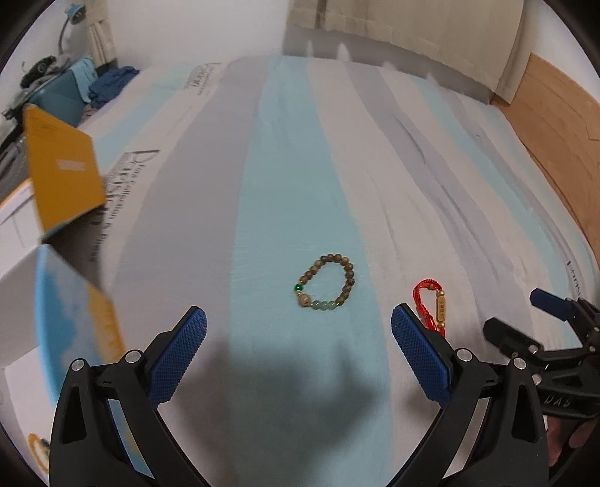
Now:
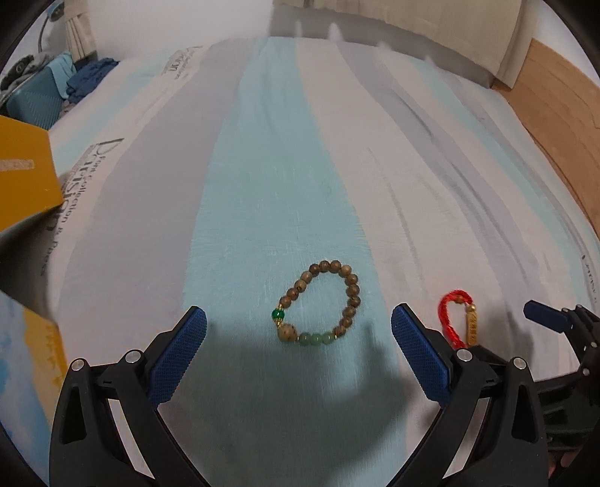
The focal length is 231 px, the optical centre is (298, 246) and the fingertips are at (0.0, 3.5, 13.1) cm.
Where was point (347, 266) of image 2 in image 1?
[345, 258]
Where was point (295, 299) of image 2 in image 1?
[310, 279]
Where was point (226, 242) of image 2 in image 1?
[260, 240]
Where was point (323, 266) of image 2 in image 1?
[329, 257]
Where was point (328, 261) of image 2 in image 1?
[333, 254]
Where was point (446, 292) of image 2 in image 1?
[420, 280]
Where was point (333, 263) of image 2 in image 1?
[336, 255]
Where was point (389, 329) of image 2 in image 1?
[379, 309]
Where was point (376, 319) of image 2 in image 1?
[365, 294]
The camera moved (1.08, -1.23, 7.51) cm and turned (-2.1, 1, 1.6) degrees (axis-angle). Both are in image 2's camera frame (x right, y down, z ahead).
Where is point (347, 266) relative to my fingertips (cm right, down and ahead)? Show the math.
Same point in image 1: (345, 258)
Lens distortion: small
With the camera's turn undone = (345, 258) rotated by (2.1, -1, -1.6) degrees = (341, 248)
Shift in y = 248 - 266 = -18 px
Pixels from centre = 248 - 246 = 2 px
Depth = (focal length * move down - pixels from centre * move ahead) / shift = (231 * (-1.23) - 2 * 7.51) / (-18) = (-284.13 - 15.02) / (-18) = -299.15 / (-18) = 16.6 cm
Right of the camera = (x - centre x) * depth / focal length = (347 - 298) * 16.6 / 231 = 3.5 cm
Down from the camera = (y - centre y) * depth / focal length = (266 - 246) * 16.6 / 231 = 1.4 cm
Offset = (right, down, depth) - fingertips = (3.5, 1.4, 16.6) - (0.0, 3.5, 13.1) = (3.5, -2.1, 3.5) cm
Between the fingers? no
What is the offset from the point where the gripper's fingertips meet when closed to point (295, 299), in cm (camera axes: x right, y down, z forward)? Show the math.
Same point in image 1: (310, 279)
Lens distortion: small
With the camera's turn undone = (310, 279) rotated by (2.1, -1, -1.6) degrees = (307, 270)
Shift in y = 270 - 299 = -29 px
Pixels from centre = 270 - 246 = 24 px
Depth = (focal length * move down - pixels from centre * move ahead) / shift = (231 * (-1.23) - 24 * 7.51) / (-29) = (-284.13 - 180.24) / (-29) = -464.37 / (-29) = 16.0 cm
Right of the camera = (x - centre x) * depth / focal length = (295 - 298) * 16.0 / 231 = -0.2 cm
Down from the camera = (y - centre y) * depth / focal length = (299 - 246) * 16.0 / 231 = 3.7 cm
Offset = (right, down, depth) - fingertips = (-0.2, 3.7, 16.0) - (0.0, 3.5, 13.1) = (-0.2, 0.2, 2.9) cm
Between the fingers? no
